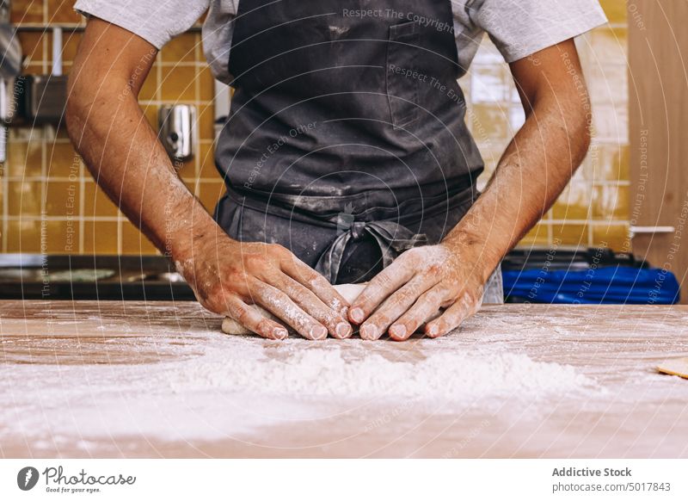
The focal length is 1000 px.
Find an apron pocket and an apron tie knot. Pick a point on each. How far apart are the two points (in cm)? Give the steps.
Apron pocket: pixel (402, 73), depth ≈ 132.0 cm
Apron tie knot: pixel (381, 236), depth ≈ 122.7 cm
Difference in the image plane ≈ 21.9 cm
Depth difference = 132.0 − 122.7 = 9.3 cm
Distance = √(difference in the image plane² + depth difference²) = √(21.9² + 9.3²) = 23.8 cm
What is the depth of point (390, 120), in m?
1.30
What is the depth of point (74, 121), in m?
1.24
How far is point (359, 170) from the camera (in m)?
1.28
